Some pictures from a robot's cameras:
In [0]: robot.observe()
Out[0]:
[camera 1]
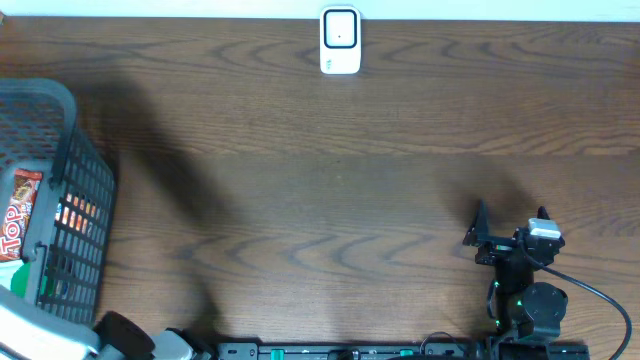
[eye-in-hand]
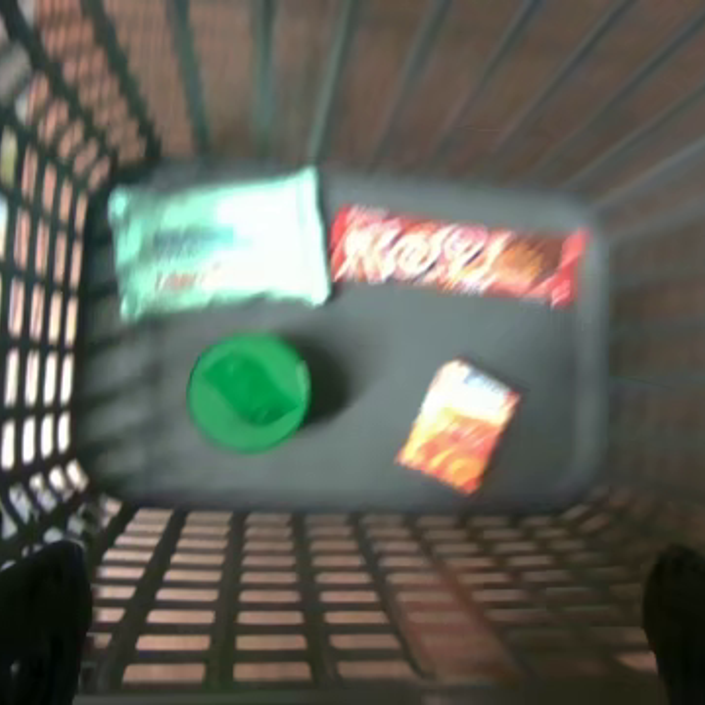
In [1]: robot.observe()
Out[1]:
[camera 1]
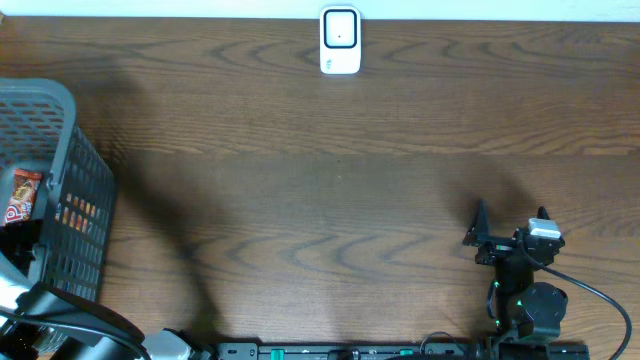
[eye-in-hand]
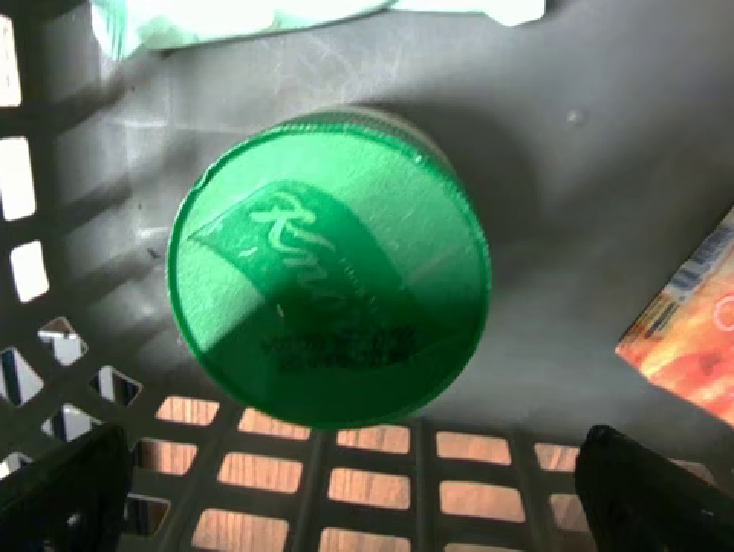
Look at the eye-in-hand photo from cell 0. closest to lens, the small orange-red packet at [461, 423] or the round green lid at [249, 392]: The round green lid.
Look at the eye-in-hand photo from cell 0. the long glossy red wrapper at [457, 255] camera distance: 43.1 cm.
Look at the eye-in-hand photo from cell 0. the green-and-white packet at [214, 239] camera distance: 39.8 cm.
